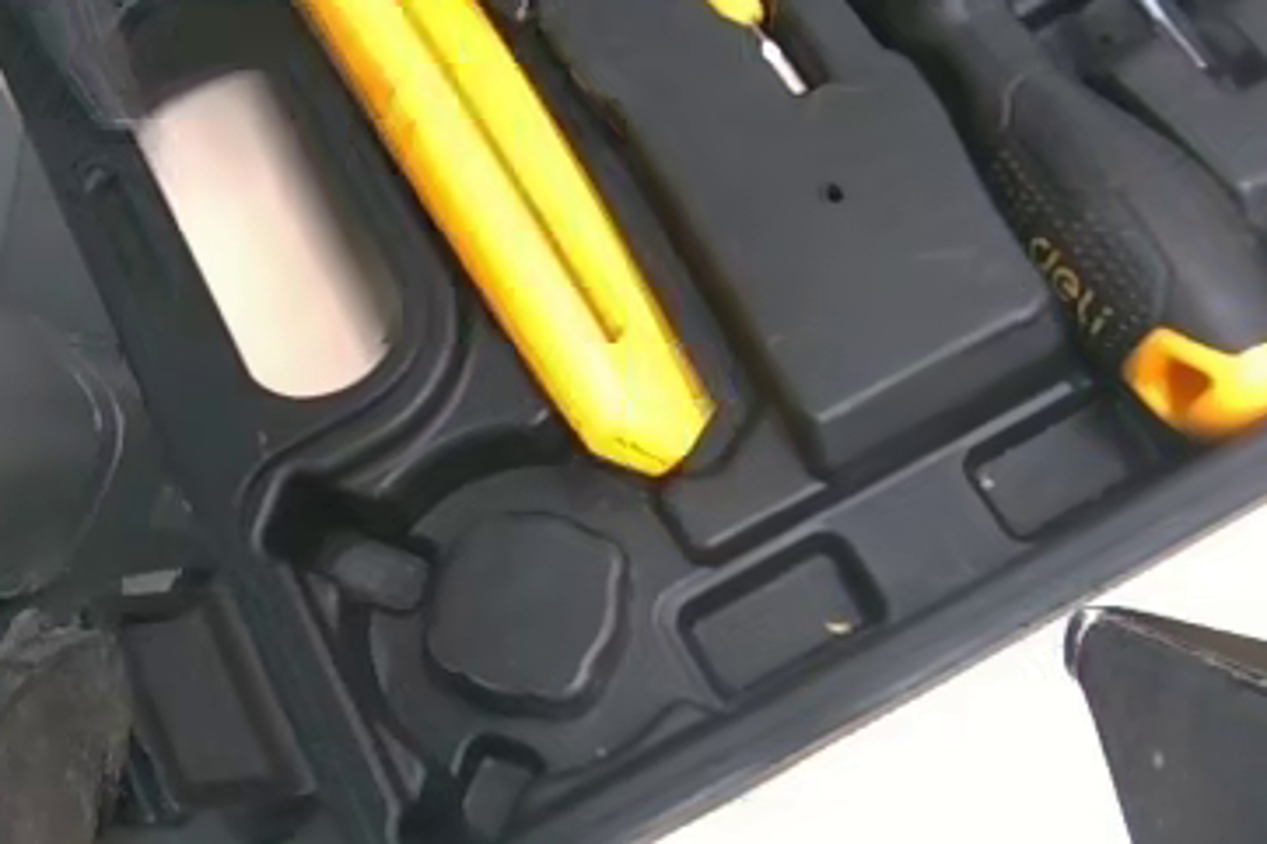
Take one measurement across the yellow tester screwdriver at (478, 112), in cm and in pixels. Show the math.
Physical size ~ 2.3 cm
Opposite edges: (401, 160), (529, 81)
Apparent size = sqrt((529 - 401)**2 + (160 - 81)**2) = 150 px
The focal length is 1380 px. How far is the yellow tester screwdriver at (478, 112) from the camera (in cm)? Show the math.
Depth = focal length * physical size / apparent size = 1380 * 2.3 / 150 = 21.2 cm
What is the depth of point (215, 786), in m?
0.177
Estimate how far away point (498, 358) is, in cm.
20.6
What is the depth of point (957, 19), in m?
0.210
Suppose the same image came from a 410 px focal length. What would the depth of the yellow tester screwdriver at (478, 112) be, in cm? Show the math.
Depth = focal length * physical size / apparent size = 410 * 2.3 / 150 = 6.3 cm
